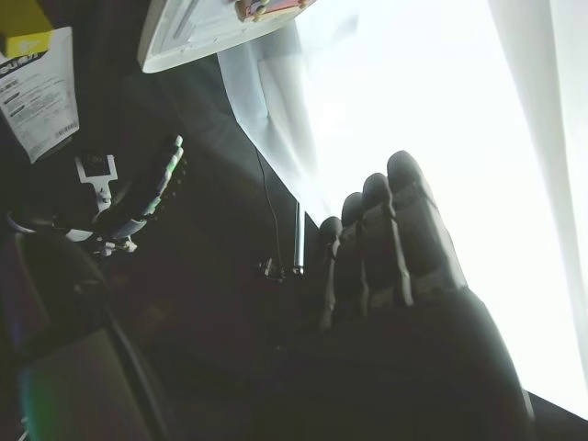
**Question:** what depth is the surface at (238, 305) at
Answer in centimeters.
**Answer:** 77

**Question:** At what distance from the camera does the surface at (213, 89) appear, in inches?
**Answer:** 27

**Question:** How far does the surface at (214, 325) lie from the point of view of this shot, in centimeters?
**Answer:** 77

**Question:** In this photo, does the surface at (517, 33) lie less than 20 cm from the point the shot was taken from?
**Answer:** nope

